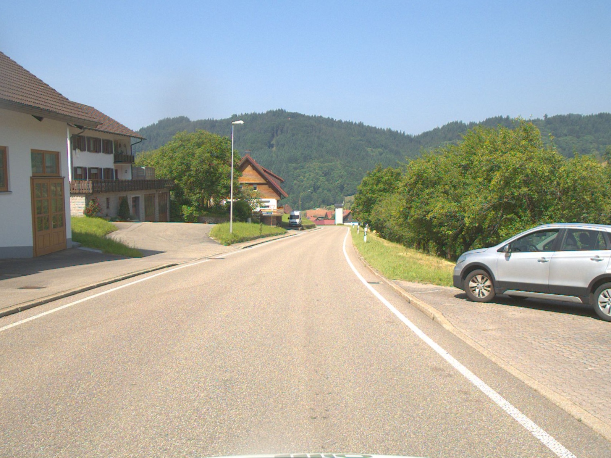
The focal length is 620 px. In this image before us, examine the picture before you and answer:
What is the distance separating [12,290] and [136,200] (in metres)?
55.2

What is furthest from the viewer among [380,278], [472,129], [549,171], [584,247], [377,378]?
[472,129]

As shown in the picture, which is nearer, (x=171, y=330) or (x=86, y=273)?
(x=171, y=330)

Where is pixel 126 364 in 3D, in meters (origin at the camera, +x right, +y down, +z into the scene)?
(-1.97, 1.42, 6.73)

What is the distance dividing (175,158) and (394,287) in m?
67.0

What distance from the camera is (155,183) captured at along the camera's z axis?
7042cm

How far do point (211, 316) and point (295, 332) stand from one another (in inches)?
74.5

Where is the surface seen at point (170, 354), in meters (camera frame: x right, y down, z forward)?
(-1.61, 1.43, 7.33)

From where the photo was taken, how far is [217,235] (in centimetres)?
4305

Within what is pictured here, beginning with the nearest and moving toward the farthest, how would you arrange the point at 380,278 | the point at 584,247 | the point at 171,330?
1. the point at 171,330
2. the point at 584,247
3. the point at 380,278

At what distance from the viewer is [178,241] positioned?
38695 millimetres

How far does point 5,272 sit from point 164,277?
445 cm

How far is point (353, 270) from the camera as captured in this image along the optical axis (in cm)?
2059

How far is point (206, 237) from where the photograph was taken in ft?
138

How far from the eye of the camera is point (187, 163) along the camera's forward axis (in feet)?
252

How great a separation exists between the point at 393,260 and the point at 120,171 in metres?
52.0

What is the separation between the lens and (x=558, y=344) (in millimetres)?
8372

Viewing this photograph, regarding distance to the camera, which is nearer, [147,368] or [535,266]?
[147,368]

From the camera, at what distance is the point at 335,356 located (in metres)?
7.31

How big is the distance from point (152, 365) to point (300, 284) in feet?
30.0

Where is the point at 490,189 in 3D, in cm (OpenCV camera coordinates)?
(703, -141, 2354)

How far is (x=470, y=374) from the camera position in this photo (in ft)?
21.7

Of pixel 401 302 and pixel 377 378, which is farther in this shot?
pixel 401 302
